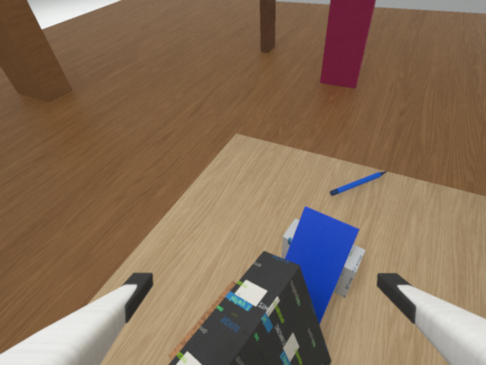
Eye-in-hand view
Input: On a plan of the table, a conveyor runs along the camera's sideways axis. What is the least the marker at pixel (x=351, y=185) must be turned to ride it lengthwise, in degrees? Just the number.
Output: 24
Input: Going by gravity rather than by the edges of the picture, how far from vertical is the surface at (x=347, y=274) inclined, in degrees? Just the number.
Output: 0
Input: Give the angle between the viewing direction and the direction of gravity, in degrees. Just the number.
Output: 45
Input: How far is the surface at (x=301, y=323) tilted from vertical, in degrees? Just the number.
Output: 19
